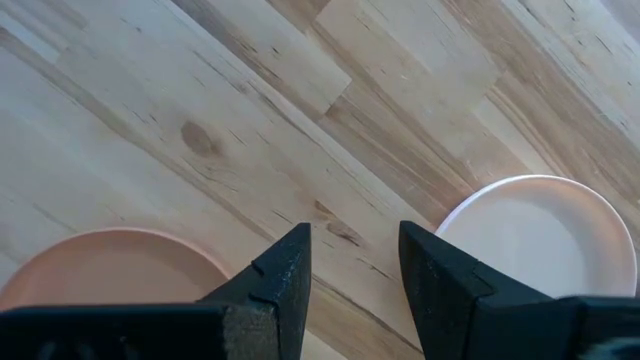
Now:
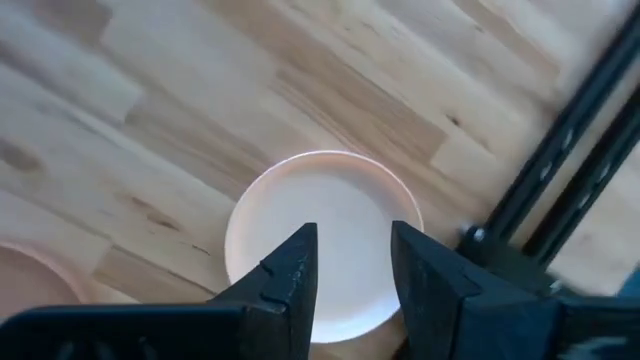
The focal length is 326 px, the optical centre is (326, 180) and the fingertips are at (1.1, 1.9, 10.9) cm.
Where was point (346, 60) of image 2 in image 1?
[570, 76]
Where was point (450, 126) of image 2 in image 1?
out of view
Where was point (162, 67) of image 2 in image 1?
[377, 57]
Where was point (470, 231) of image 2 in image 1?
out of view
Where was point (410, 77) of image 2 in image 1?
[635, 103]
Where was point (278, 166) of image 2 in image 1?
[487, 190]
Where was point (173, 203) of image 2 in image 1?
[360, 214]
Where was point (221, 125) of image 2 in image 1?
[428, 132]
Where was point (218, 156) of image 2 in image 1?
[418, 167]
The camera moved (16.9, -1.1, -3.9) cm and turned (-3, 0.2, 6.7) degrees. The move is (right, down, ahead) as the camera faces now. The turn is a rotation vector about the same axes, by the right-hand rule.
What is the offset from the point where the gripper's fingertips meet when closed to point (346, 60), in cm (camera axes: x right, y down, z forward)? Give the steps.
Match in image 1: (570, 76)
Lens distortion: small
Corrected for the turn = (570, 76) rotated by (3, -0.2, -6.7) degrees = (558, 29)
Parallax in x = 558 - 346 = 212 px
Pixels from centre = 558 - 326 = 232 px
Depth = (focal length × move right - pixels from centre × move ahead) / parallax = (326 × 16.9 - 232 × (-3.9)) / 212 = (5509.4 - (-904.8)) / 212 = 6414.2 / 212 = 30.3 cm
Right of the camera ≈ 1.9 cm
Down from the camera ≈ -11.3 cm
From the fingertips = (right, down, depth) - fingertips = (1.9, -11.3, 30.3) - (1.1, 1.9, 10.9) = (0.8, -13.2, 19.4) cm
Would closing now pinch that exact spot? no
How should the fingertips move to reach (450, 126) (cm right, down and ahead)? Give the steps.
Match in image 1: out of view, so can't triangulate
Estimated depth ≈ 31.7 cm
Right of the camera ≈ 12.2 cm
Down from the camera ≈ -5.3 cm
From the fingertips = (right, down, depth) - fingertips = (12.2, -5.3, 31.7) - (1.1, 1.9, 10.9) = (11.1, -7.2, 20.8) cm
Would closing now pinch that exact spot? no
